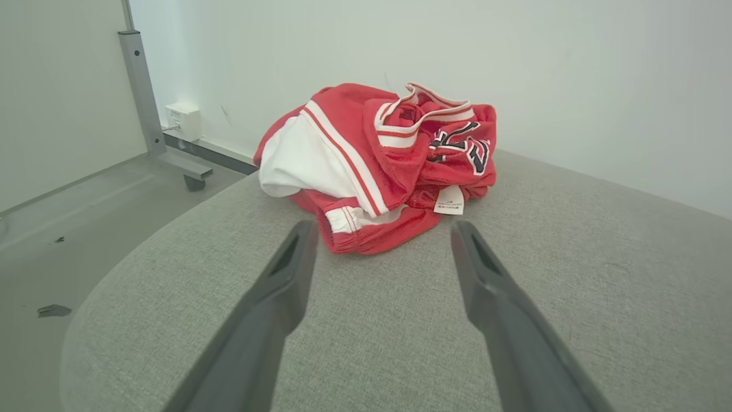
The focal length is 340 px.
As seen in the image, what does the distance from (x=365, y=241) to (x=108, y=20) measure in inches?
36.48

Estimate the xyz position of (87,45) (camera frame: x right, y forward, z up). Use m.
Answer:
(-0.640, 0.756, 0.370)

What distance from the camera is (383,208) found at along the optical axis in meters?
0.26

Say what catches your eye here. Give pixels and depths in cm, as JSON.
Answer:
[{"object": "garment", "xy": [378, 155], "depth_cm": 26.0}]

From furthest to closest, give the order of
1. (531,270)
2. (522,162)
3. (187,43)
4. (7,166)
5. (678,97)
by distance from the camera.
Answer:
(187,43) → (7,166) → (678,97) → (522,162) → (531,270)

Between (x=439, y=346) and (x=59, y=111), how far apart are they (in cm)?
96.2

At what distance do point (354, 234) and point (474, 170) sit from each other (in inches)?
4.87

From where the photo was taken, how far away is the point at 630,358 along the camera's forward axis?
0.675 feet

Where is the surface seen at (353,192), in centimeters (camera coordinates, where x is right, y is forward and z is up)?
(-0.9, 26.6, 1.1)

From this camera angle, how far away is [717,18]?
46.6 cm

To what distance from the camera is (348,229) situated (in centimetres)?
24.5

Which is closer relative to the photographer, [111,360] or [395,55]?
[111,360]

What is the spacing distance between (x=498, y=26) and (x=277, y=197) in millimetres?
521

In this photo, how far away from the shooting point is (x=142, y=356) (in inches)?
7.92

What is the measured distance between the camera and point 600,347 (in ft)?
0.69

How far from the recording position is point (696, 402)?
184 mm

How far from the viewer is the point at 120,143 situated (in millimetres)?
870

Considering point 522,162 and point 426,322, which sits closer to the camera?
point 426,322
